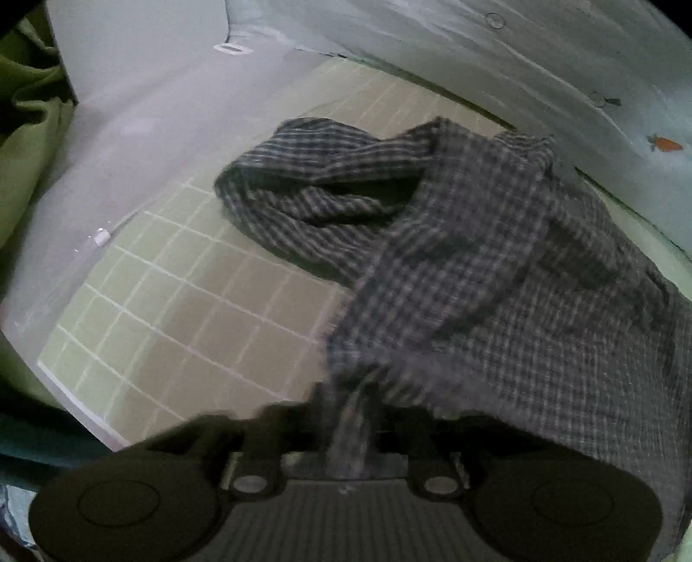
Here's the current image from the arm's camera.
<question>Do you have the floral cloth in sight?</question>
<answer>Nope.</answer>
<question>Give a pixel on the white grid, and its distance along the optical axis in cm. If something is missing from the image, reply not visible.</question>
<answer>x=182, y=303, 22 centimetres</answer>
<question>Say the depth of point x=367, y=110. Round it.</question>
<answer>38 centimetres.</answer>
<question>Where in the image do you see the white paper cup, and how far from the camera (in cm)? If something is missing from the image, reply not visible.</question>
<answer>not visible</answer>
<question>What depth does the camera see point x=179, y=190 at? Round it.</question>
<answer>27 centimetres.</answer>
